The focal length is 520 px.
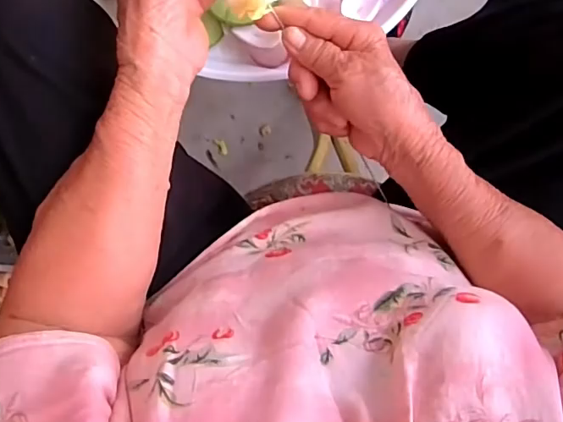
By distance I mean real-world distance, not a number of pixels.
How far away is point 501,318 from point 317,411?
0.363ft

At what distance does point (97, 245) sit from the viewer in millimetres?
300

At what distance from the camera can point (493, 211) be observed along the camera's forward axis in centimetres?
33.6

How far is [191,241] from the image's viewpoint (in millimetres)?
377

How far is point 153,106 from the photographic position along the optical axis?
301 mm

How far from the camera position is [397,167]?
353mm

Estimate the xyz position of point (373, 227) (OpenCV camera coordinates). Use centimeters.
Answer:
(6.6, 1.3, 36.9)

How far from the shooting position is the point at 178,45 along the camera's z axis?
0.999 ft

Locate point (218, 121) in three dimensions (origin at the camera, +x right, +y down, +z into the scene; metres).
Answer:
(-0.092, -0.133, 0.756)

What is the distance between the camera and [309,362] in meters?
0.26

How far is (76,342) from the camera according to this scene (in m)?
0.27

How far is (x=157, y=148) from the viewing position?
31.3cm

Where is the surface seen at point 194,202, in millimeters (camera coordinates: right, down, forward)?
(-65, -6, 386)
